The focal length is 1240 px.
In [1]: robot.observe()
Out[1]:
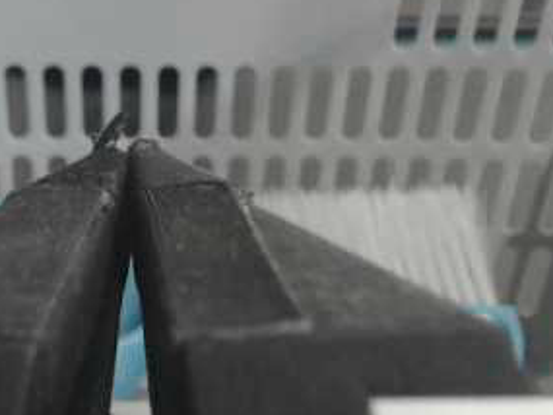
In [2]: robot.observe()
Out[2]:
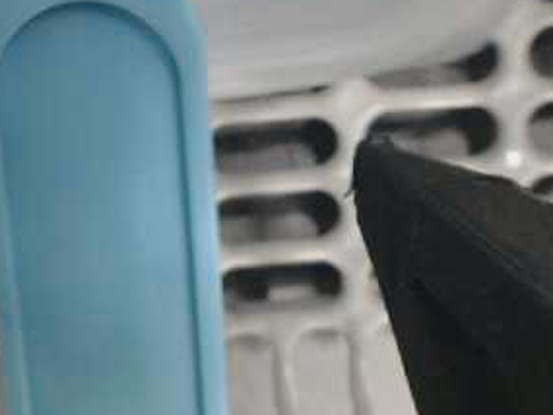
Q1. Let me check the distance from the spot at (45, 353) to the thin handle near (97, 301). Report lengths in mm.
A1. 9 mm

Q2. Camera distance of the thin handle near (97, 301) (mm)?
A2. 137 mm

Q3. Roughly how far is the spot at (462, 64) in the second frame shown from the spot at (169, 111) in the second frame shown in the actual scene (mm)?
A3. 103 mm

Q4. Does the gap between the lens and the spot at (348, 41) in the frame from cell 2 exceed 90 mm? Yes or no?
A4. Yes

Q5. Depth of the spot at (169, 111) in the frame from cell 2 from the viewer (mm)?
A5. 131 mm

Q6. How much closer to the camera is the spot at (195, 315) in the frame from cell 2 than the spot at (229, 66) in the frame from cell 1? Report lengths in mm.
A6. 387 mm

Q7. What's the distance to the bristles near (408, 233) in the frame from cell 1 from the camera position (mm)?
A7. 507 mm

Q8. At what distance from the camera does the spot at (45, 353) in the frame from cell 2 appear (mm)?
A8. 139 mm

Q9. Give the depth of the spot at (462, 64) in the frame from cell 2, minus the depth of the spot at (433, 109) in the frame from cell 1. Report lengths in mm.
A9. -343 mm

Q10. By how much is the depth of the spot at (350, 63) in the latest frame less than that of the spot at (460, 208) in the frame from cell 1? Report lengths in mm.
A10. 384 mm

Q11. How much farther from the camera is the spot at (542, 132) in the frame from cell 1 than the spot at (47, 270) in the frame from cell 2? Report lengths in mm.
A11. 428 mm

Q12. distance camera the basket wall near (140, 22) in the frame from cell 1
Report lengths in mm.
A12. 507 mm

